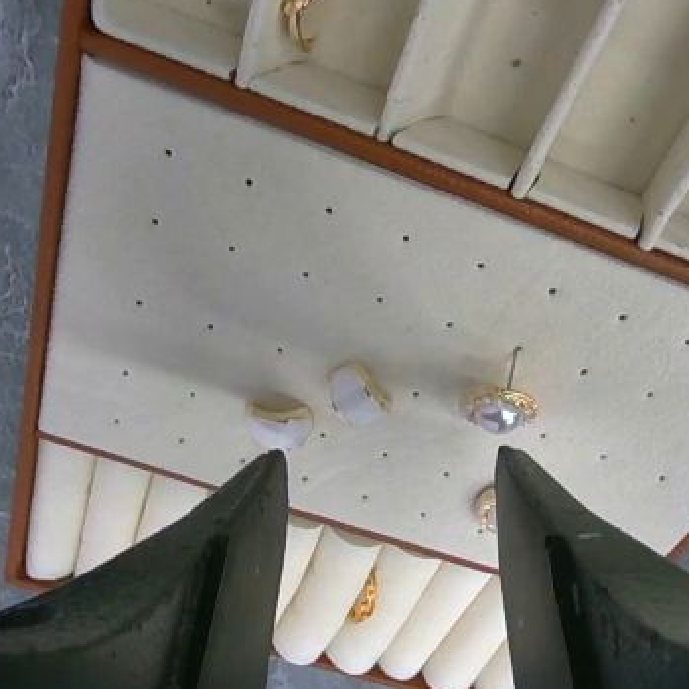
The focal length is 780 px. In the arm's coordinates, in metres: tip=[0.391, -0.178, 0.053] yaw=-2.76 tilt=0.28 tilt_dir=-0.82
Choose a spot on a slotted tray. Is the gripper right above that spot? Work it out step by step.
Slotted tray: at (326, 581)
Where the gripper would land: (399, 410)
Gap right in the image ≈ -0.020 m
Gap up in the image ≈ -0.058 m
Image right, in the arm's axes = (cos(yaw), sin(yaw)) = (cos(-2.76), sin(-2.76)) = (-0.928, -0.372)
Image up, in the arm's axes = (-sin(yaw), cos(yaw)) = (0.372, -0.928)
Move = gap right · image right + gap up · image up = -0.020 · (-0.928, -0.372) + (-0.058) · (0.372, -0.928) = (-0.003, 0.061) m
Goal = tip + move = (0.391, -0.178) + (-0.003, 0.061) = (0.388, -0.117) m
Distance to move = √((-0.003)² + 0.061²) = 0.061 m
Lined up (within 0.02 m)? 0.061 ≥ 0.02, so no
